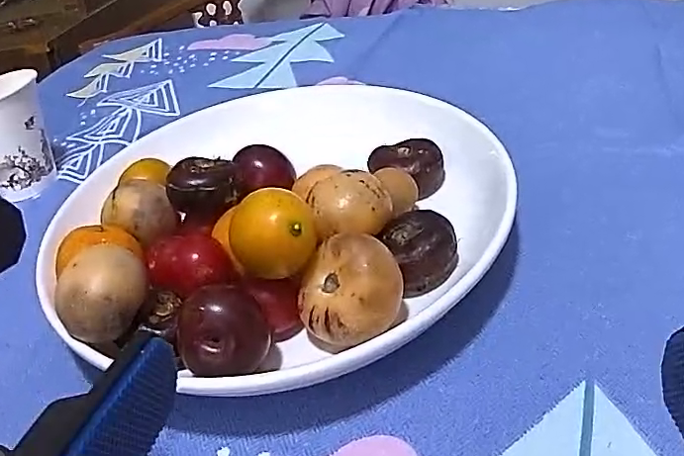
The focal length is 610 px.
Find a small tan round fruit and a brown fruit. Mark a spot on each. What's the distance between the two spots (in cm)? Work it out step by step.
Small tan round fruit: at (101, 290), depth ≈ 21.5 cm
Brown fruit: at (348, 299), depth ≈ 23.3 cm
Difference in the image plane ≈ 9.9 cm
Depth difference = 23.3 − 21.5 = 1.8 cm
Straight-line distance = √(difference in the image plane² + depth difference²) = √(9.9² + 1.8²) = 10.1 cm
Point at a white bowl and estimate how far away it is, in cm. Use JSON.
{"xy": [316, 125], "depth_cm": 40.3}
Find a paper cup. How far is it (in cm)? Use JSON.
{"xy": [2, 120], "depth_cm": 35.8}
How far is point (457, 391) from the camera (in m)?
0.236
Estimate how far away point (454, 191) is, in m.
0.332
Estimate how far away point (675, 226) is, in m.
0.311
